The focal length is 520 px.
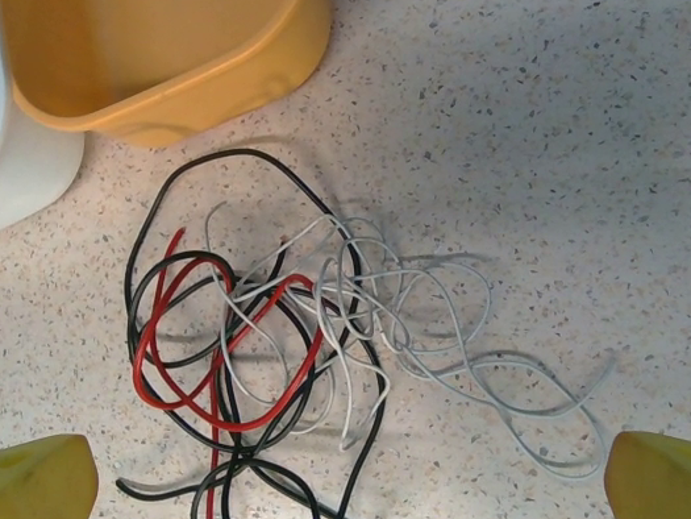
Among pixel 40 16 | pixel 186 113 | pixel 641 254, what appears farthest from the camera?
pixel 40 16

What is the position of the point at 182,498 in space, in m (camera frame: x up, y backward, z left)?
(-0.124, -0.263, 0.085)

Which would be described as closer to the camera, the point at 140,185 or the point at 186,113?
the point at 186,113

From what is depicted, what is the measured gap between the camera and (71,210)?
307 mm

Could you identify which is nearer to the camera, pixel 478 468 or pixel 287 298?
pixel 478 468

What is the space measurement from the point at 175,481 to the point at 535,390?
186mm

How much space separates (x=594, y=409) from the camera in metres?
0.217

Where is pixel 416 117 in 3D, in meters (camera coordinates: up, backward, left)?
(0.070, -0.255, -0.035)

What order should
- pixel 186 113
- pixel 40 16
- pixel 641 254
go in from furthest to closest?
pixel 40 16
pixel 186 113
pixel 641 254

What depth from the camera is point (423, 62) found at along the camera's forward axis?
0.847 feet

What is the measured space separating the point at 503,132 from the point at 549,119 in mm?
21

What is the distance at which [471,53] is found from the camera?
0.252 meters

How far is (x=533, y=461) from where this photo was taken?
0.221m

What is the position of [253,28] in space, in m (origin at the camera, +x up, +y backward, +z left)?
(0.127, -0.284, 0.051)

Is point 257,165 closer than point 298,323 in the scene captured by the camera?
No

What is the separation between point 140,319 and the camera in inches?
11.20

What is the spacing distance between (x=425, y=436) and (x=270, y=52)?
183mm

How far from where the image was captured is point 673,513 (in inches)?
2.98

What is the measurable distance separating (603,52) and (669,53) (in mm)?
27

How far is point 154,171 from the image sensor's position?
29.4cm

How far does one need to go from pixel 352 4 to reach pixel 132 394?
24.1 centimetres

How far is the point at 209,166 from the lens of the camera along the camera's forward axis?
0.932 feet

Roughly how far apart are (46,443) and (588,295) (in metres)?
0.209
